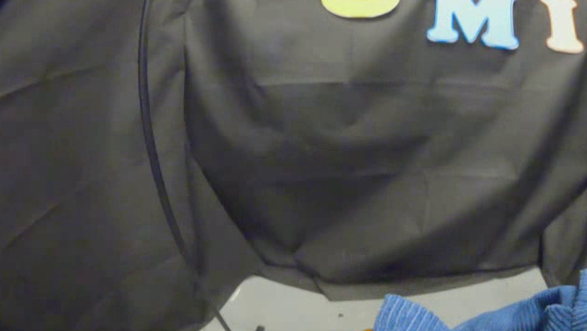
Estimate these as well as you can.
[INFO] the surface at (310, 67) distance from viewpoint: 93.3 cm
[INFO] the surface at (251, 42) distance to camera: 95.6 cm
[INFO] depth at the surface at (305, 181): 103.7 cm
[INFO] the surface at (546, 81) depth from viewpoint: 69.4 cm
[INFO] the surface at (303, 198) compared to the surface at (438, 131), nearer: the surface at (438, 131)
